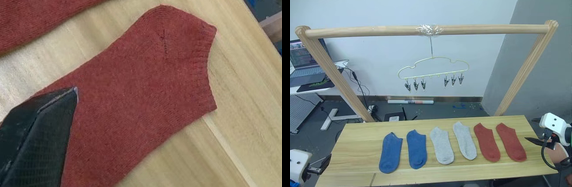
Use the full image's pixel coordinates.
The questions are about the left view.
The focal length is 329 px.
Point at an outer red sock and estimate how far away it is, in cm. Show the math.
Location: (135, 98)
Edge pixels: (89, 61), (154, 148)
Apparent size = sqrt((154 - 89)^2 + (148 - 61)^2) = 109 px
Actual size ≈ 7.5 cm
Depth = focal length * actual size / apparent size = 329 * 7.5 / 109 = 22.6 cm
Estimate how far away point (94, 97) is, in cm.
22.0
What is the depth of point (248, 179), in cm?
24.1
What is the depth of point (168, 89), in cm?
23.7
